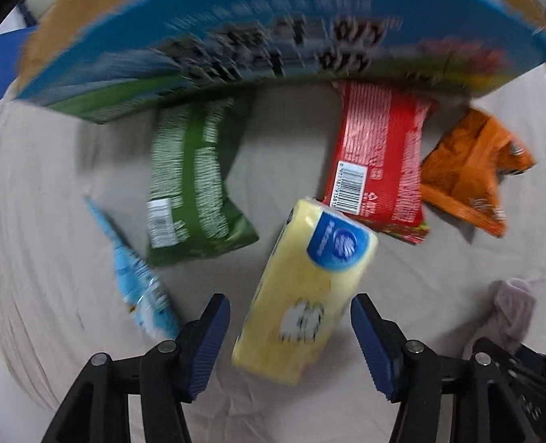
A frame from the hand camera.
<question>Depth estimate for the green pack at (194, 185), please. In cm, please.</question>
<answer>Somewhere near 14.2 centimetres.</answer>
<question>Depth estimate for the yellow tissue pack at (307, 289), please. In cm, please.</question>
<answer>Somewhere near 10.6 centimetres.</answer>
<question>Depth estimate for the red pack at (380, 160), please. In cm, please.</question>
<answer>Somewhere near 12.3 centimetres.</answer>
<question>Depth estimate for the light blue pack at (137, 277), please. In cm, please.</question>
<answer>Somewhere near 15.1 centimetres.</answer>
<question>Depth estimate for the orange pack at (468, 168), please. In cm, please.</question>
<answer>Somewhere near 11.0 centimetres.</answer>
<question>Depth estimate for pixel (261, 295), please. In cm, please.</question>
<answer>Somewhere near 10.8 centimetres.</answer>
